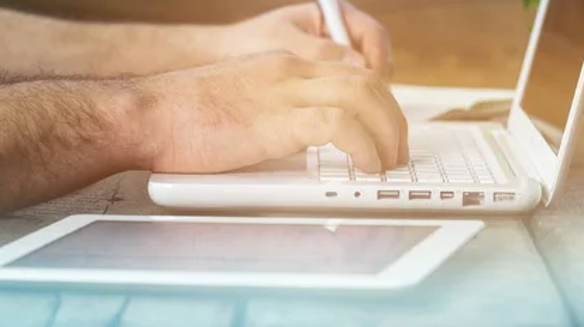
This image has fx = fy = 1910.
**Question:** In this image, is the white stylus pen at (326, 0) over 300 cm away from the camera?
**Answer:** no

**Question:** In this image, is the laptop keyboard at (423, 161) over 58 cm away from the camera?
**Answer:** yes

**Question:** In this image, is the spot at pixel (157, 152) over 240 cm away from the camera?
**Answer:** no

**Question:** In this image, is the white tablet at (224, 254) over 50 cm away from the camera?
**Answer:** yes

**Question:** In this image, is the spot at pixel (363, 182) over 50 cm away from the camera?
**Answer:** yes

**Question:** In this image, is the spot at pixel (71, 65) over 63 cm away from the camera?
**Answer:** yes

